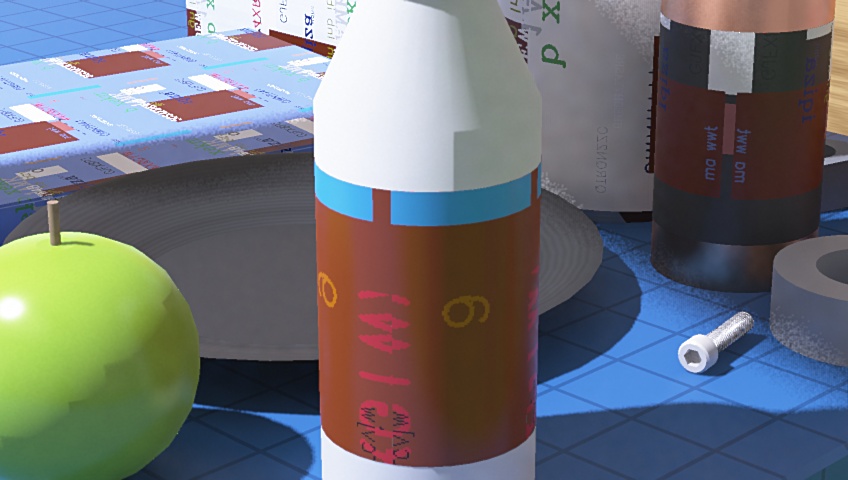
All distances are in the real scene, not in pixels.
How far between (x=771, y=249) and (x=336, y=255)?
0.614 feet

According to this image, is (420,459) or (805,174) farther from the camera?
(805,174)

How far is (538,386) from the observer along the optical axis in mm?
495

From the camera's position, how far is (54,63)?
0.759 meters

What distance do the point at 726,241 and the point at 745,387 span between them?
7.0 centimetres

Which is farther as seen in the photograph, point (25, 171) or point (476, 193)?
point (25, 171)

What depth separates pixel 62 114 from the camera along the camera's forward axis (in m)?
0.689

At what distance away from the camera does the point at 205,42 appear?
0.791 metres

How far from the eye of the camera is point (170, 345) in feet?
1.388

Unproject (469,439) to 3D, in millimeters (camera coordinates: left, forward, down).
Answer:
(-10, 417, 44)

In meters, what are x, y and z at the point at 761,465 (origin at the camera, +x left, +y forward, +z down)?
(-0.081, 0.451, 0.054)

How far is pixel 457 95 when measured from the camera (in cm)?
39.3

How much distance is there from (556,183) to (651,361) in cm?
11.6

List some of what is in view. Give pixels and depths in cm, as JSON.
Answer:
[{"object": "bolt", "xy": [713, 343], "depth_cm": 50.1}]

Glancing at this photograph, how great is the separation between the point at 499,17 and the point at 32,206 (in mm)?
243

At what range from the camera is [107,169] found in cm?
62.6

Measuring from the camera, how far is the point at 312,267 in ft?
1.860

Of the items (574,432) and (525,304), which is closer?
(525,304)
